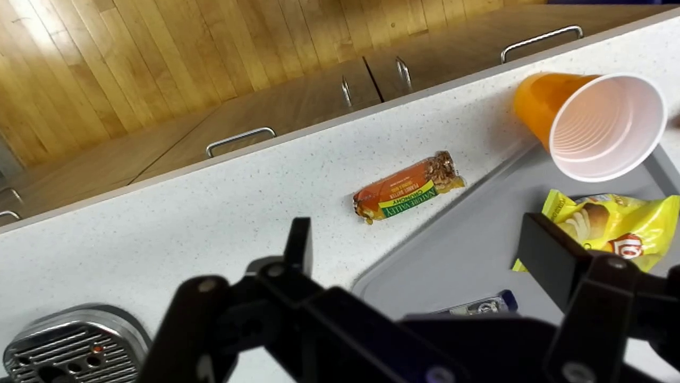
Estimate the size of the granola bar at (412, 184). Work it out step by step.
Physical size: about 12.3 cm
Edges: (354, 209), (454, 167)
Size in the image = sqrt((454 - 354)^2 + (209 - 167)^2) = 108 px
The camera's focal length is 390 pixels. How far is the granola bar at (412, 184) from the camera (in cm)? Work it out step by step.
Depth = focal length * physical size / size in the image = 390 * 12.3 / 108 = 44.4 cm
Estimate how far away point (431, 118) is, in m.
0.434
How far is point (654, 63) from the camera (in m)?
0.408
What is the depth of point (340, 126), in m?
0.438
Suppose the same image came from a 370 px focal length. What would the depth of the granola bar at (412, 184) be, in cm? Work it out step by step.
Depth = focal length * physical size / size in the image = 370 * 12.3 / 108 = 42.1 cm
